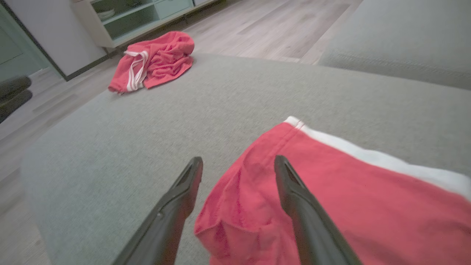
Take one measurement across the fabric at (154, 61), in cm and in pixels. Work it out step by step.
Real size ≈ 19.2 cm
Endpoints: (114, 75), (193, 48)
Size in pixels = sqrt((193 - 114)^2 + (75 - 48)^2) = 83 px
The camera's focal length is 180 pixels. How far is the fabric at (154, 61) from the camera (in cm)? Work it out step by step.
Depth = focal length * real size / size in pixels = 180 * 19.2 / 83 = 41.6 cm
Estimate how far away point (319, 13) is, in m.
1.627
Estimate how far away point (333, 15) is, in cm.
153.6
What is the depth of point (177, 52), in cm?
40.0
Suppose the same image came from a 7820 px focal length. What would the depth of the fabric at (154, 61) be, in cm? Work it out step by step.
Depth = focal length * real size / size in pixels = 7820 * 19.2 / 83 = 1809.0 cm
